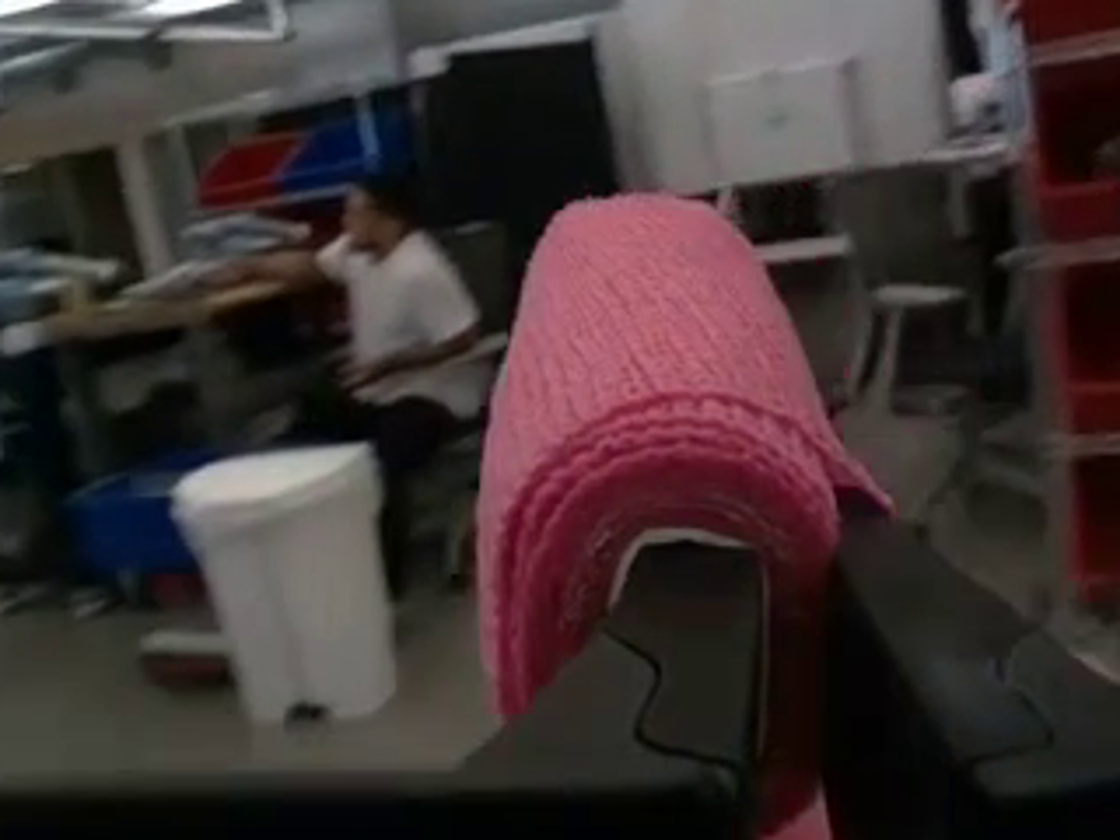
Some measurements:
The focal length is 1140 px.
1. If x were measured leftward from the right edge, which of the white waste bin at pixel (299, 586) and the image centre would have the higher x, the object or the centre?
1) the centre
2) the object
2
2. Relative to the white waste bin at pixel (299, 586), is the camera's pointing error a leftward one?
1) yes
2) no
2
